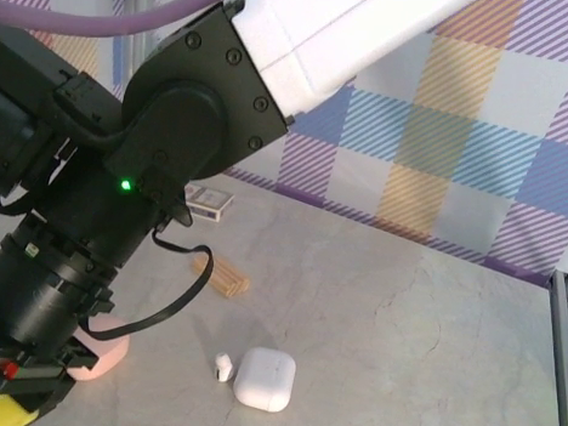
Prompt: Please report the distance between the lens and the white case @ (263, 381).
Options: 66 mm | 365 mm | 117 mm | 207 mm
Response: 365 mm

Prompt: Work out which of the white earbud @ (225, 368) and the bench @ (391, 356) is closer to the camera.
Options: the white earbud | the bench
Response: the white earbud

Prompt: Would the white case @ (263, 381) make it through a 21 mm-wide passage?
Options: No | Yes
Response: No

